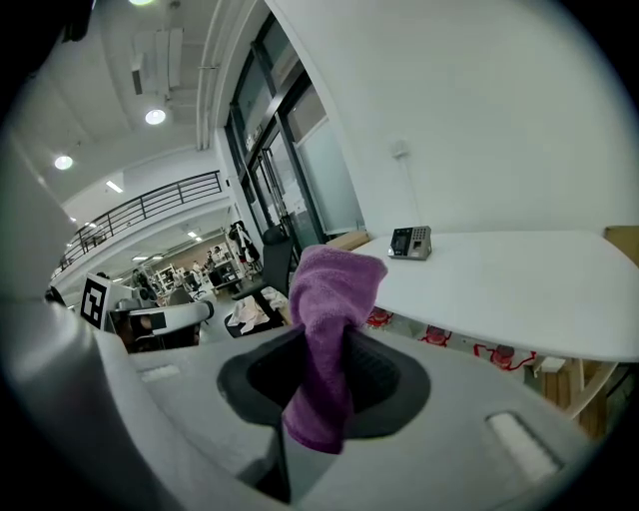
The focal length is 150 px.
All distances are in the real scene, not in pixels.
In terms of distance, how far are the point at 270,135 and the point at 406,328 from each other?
2808mm

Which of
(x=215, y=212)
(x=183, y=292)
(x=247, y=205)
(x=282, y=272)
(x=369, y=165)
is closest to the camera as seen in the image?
(x=369, y=165)

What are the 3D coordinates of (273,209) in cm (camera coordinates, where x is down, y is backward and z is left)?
(-85.0, -273.0, 92.3)

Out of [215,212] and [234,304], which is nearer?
[234,304]

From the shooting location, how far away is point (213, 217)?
14.613ft

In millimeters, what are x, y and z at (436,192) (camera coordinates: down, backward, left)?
(-324, -647, -604)

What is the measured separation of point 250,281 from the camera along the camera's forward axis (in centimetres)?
382.6

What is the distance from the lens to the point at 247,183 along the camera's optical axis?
11.102ft

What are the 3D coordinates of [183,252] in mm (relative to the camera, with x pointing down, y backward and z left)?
(-64, -4471, 5172)

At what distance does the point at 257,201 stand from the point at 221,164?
2147mm

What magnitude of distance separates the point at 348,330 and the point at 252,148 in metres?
3.203

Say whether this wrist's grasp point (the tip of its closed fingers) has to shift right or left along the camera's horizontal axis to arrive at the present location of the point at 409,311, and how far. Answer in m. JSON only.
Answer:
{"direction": "right", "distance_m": 0.207}

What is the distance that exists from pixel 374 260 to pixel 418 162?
0.874 m

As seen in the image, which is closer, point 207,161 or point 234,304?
point 234,304

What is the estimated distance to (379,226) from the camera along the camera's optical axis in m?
0.999

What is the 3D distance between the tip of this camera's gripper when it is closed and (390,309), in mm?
307

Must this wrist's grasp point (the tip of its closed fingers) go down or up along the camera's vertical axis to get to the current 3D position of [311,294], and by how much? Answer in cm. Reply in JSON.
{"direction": "up", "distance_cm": 2.5}

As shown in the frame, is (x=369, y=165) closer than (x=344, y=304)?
No

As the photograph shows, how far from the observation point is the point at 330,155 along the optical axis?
4.637 feet

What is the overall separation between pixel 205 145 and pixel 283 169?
13.990 ft

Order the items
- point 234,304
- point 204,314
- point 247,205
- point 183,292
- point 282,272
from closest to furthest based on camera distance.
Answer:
point 204,314 < point 282,272 < point 183,292 < point 234,304 < point 247,205

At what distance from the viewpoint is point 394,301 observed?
1.167 ft

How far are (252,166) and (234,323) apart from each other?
3.053 metres

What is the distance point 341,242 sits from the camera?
103.5 cm

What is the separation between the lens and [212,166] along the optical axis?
3.863m

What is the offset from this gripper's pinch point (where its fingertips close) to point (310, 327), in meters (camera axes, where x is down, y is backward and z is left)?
(-0.006, 0.017, 0.000)

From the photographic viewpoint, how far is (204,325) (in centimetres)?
206.2
